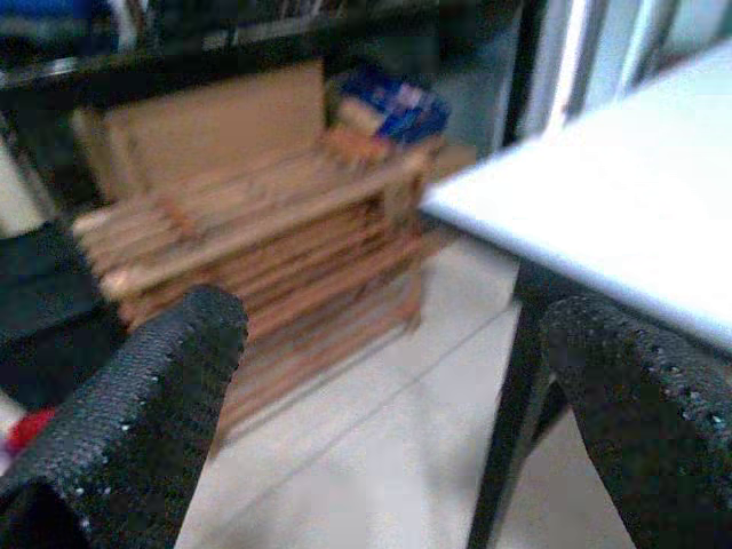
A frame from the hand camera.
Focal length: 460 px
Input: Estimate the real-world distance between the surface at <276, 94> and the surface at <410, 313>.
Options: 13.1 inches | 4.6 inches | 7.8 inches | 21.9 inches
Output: 21.9 inches
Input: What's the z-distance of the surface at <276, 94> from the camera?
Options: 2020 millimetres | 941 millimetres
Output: 941 millimetres
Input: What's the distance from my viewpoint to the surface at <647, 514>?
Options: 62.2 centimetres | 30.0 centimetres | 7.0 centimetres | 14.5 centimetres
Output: 7.0 centimetres
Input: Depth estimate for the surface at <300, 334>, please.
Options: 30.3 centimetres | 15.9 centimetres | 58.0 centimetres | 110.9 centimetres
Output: 110.9 centimetres
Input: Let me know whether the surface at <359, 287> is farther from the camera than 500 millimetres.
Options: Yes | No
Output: Yes
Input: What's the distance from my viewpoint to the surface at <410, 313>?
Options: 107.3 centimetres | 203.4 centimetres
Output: 107.3 centimetres
